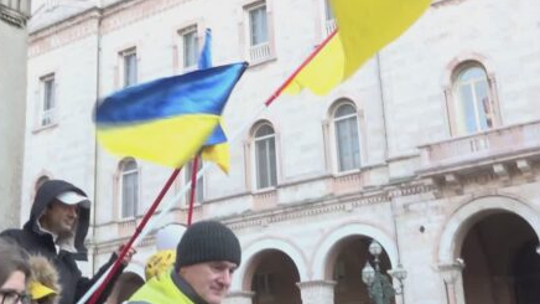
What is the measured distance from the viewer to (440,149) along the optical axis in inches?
708

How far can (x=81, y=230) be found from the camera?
4.12m

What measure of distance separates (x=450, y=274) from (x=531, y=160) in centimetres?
336

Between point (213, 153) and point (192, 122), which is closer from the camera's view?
point (192, 122)

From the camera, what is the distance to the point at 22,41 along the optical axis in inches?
187

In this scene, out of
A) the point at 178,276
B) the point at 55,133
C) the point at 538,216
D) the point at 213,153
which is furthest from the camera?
the point at 55,133

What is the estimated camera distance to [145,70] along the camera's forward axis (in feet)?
81.5

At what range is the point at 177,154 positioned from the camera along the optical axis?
13.1 ft

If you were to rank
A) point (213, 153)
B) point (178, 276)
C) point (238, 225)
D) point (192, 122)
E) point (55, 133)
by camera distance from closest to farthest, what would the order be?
point (178, 276), point (192, 122), point (213, 153), point (238, 225), point (55, 133)

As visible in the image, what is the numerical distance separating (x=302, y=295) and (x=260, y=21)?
864cm

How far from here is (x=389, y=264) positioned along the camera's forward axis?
66.3ft

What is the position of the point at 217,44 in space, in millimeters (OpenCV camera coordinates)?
(-1716, -3510, 23242)

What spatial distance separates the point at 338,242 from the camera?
64.9ft

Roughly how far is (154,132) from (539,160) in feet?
47.1

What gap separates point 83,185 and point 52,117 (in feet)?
12.1

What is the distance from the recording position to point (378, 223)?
19090mm

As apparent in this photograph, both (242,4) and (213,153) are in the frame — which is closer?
(213,153)

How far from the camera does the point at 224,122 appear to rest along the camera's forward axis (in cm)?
2240

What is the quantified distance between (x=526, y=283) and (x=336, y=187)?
6.10m

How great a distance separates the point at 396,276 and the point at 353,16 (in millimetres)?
15582

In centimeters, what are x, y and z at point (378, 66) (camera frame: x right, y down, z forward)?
(303, -239, 2004)

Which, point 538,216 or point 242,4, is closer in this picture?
point 538,216

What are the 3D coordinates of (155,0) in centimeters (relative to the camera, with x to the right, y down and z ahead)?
(-404, -533, 2506)
